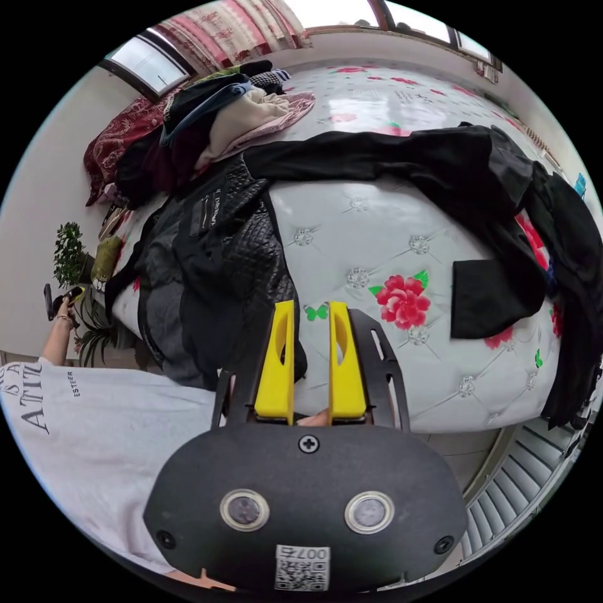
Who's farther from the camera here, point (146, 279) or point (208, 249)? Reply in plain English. Ranking point (146, 279) and point (208, 249) by depth, the farther comes out as point (146, 279).
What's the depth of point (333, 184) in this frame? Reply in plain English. Point (333, 184) has a depth from the camera of 0.349 meters.
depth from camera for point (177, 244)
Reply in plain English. The distance from the camera to point (177, 244) is 0.437 meters.
